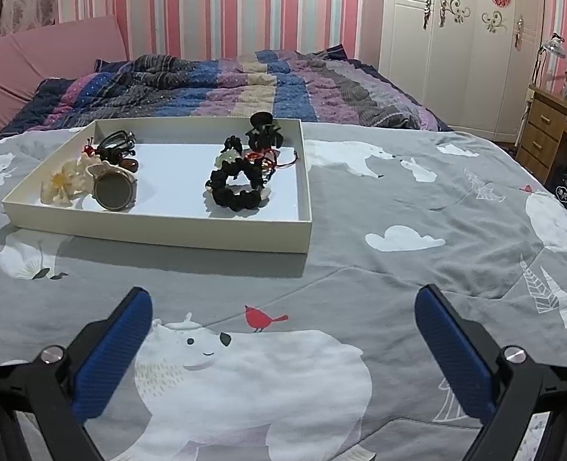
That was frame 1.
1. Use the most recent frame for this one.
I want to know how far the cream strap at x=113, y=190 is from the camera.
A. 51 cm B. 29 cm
B
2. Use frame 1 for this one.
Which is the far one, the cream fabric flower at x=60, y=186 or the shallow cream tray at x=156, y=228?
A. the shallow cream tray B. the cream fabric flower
B
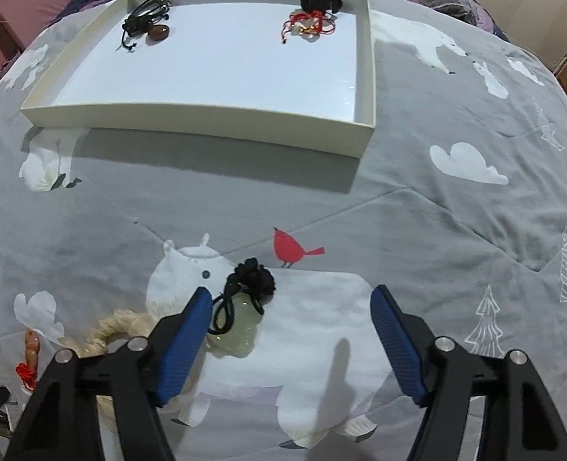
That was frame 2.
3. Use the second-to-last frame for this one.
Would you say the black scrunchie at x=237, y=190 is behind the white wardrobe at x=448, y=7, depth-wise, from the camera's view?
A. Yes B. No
B
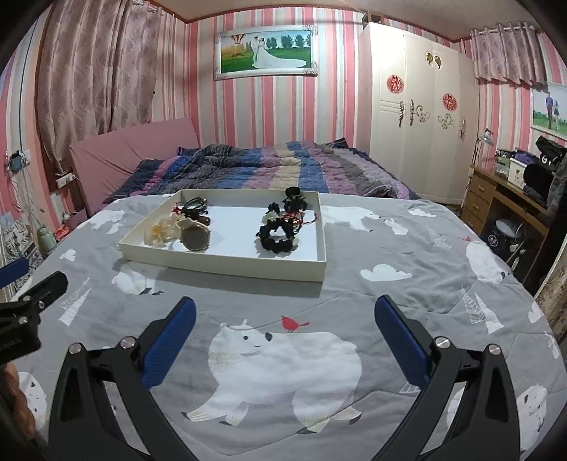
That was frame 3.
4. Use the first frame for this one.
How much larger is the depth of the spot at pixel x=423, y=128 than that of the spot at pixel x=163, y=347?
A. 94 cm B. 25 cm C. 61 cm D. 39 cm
A
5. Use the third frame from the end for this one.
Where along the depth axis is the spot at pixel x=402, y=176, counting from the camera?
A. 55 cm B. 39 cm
B
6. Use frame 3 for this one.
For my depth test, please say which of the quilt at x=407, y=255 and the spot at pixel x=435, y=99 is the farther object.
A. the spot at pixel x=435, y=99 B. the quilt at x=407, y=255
A
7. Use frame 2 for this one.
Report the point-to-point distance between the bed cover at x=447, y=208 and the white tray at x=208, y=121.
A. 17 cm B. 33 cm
A
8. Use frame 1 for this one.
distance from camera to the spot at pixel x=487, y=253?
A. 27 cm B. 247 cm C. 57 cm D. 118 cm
A
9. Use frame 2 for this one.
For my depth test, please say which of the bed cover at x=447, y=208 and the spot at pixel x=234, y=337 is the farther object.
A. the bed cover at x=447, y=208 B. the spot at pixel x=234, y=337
A
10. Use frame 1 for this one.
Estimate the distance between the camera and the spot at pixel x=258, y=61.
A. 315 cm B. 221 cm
B
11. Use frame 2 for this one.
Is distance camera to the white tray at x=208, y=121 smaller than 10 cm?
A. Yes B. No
B
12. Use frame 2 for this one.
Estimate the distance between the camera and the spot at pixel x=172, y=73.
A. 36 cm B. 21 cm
B
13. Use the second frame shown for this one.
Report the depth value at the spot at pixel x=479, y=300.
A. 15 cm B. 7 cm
A
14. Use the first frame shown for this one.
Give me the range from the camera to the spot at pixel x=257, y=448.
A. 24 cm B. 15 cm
B
